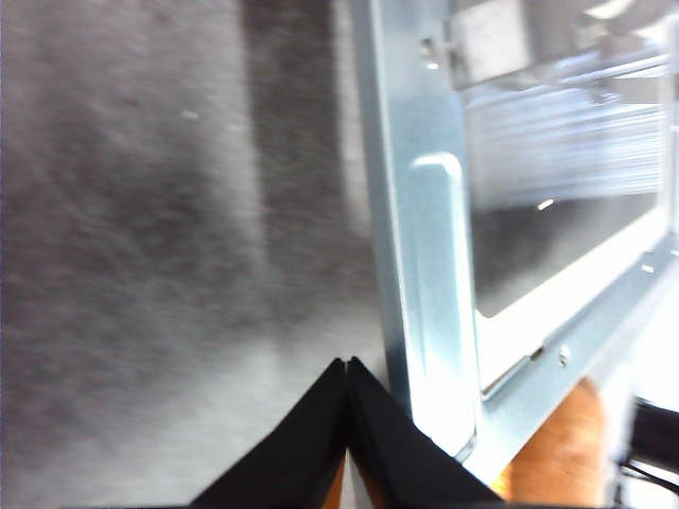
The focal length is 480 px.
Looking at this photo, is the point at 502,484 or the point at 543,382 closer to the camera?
the point at 543,382

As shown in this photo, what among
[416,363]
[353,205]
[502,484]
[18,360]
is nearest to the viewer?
[18,360]

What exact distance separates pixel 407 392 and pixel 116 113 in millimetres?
89

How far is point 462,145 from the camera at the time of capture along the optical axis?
140mm

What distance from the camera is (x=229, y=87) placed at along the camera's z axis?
12.1cm

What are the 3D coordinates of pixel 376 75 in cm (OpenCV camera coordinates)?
(0.7, -4.2, 11.4)

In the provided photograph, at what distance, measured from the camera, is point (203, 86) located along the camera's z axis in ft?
0.38

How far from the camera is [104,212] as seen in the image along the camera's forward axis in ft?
0.34

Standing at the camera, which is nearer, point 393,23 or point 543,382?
point 393,23

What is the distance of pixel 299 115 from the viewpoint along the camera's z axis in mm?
139

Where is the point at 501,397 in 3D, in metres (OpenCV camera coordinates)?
(0.045, 0.042, 0.142)

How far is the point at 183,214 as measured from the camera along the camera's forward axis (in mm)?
116

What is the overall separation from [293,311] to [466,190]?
0.07 m

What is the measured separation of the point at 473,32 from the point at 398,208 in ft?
0.24

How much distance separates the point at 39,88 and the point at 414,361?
9.6 cm

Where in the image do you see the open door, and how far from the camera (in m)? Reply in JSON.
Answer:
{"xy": [429, 265], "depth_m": 0.119}

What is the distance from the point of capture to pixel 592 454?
23.8 cm

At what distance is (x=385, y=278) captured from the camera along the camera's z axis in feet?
0.38
